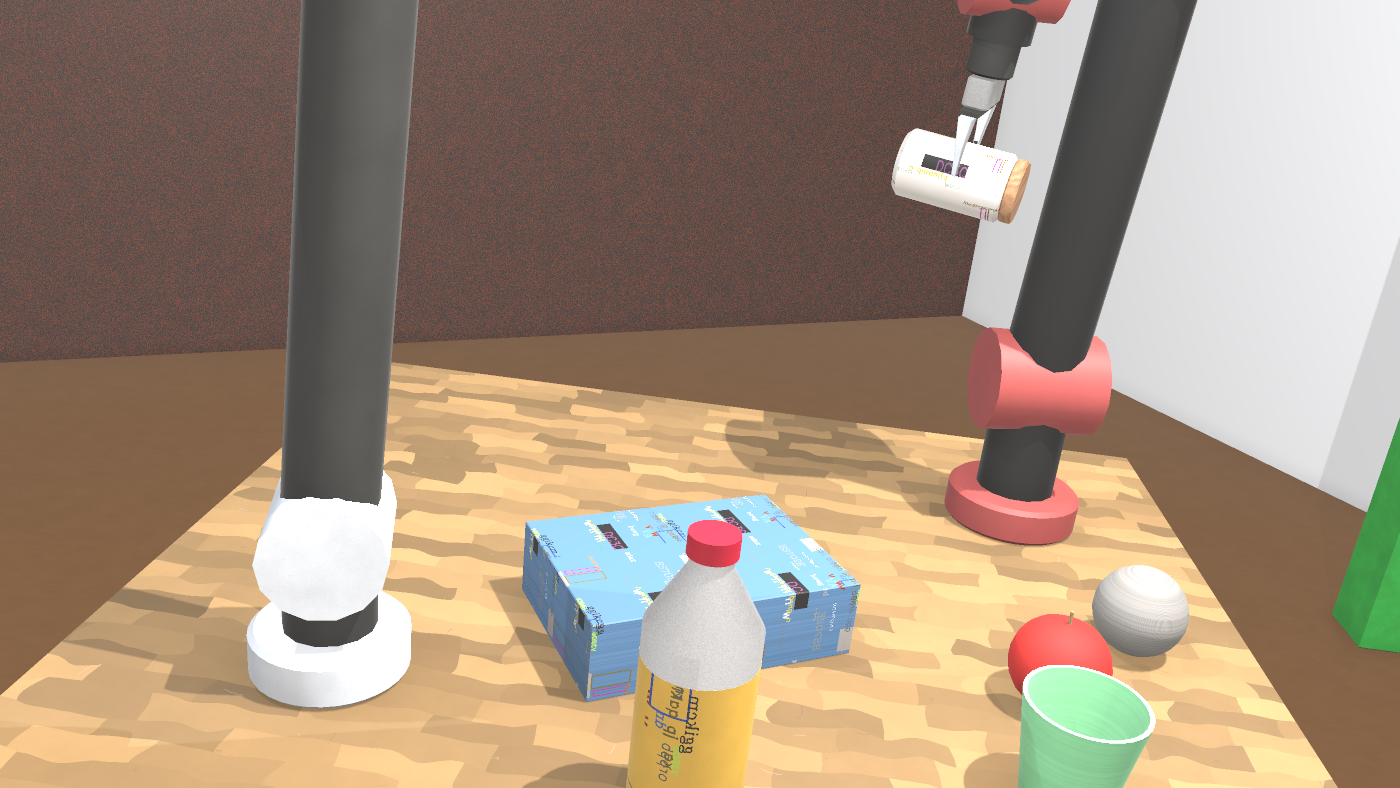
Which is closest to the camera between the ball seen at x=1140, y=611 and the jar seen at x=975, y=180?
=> ball
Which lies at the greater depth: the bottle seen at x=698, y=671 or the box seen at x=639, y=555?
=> box
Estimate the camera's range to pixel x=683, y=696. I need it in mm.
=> 616
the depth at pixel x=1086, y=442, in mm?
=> 3860
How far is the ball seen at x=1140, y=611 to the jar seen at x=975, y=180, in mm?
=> 615
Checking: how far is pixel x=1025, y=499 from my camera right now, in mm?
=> 1081
